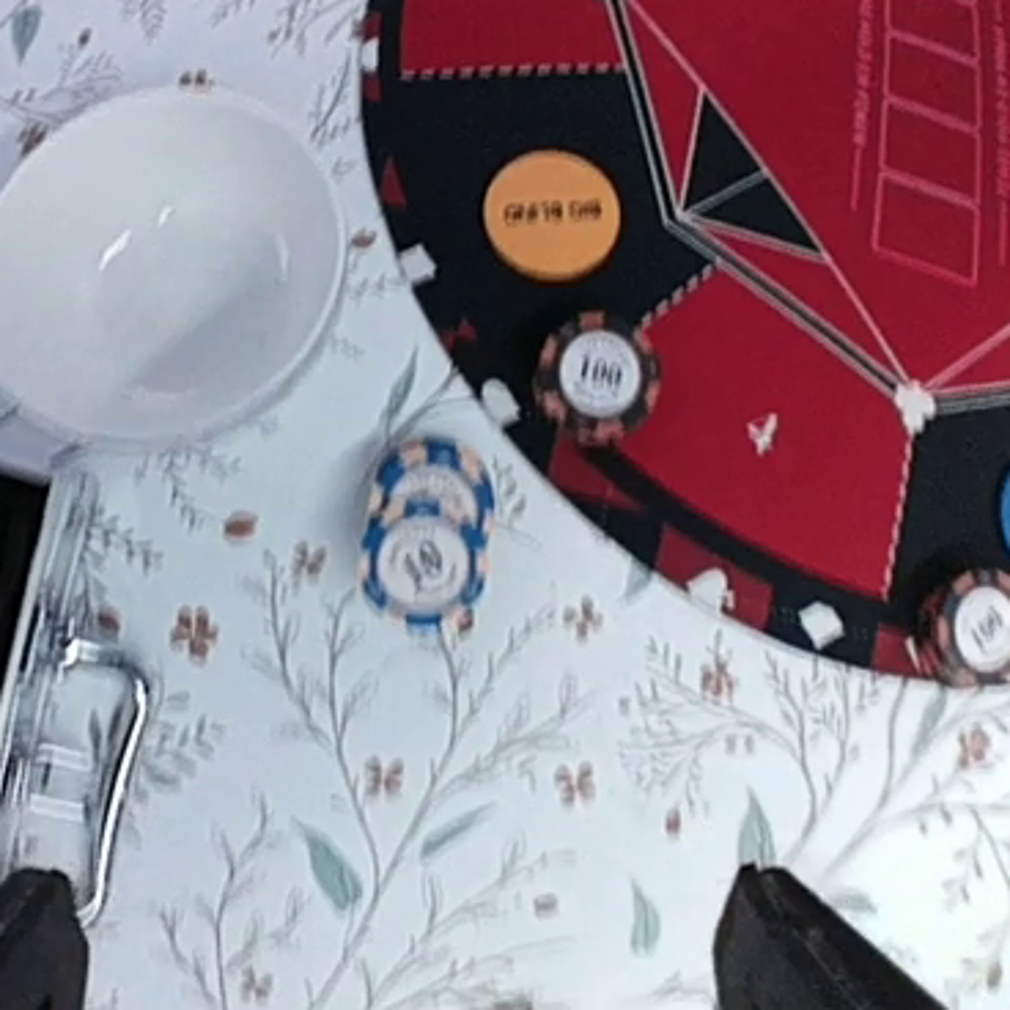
- the white bowl grasp width: 11.6 centimeters
- camera-to-white bowl distance: 30.8 centimeters
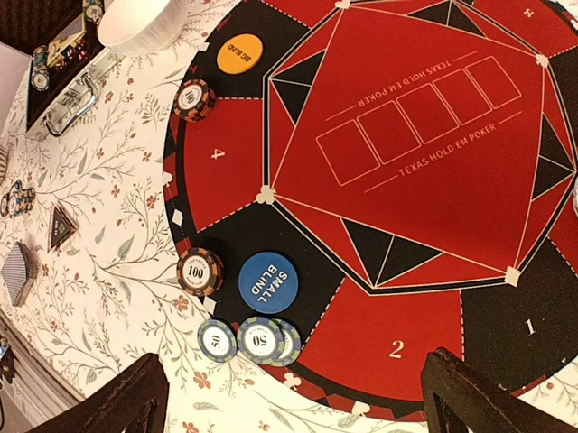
- the blue disc grasp width: 4.8 centimeters
- camera-to-blue disc distance: 23.4 centimeters
